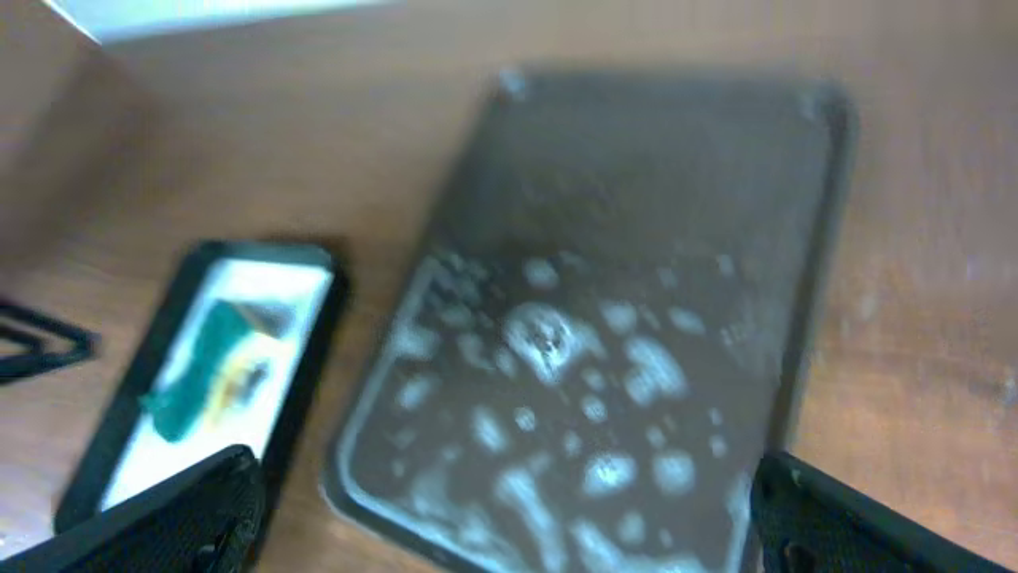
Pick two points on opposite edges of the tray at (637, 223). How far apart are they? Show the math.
True span ≈ 29.7 cm
Edge pixels: (412, 274), (802, 362)
Span in pixels = √((802 − 412)² + (362 − 274)²) = 400 px
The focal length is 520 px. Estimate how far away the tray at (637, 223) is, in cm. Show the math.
Distance from the camera = focal length × true span ÷ span in pixels = 520 × 29.7 ÷ 400 = 38.6 cm
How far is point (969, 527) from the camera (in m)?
0.261
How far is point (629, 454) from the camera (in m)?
0.327
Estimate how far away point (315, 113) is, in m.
0.596
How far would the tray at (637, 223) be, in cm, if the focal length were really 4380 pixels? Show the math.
Distance from the camera = focal length × true span ÷ span in pixels = 4380 × 29.7 ÷ 400 = 325.2 cm
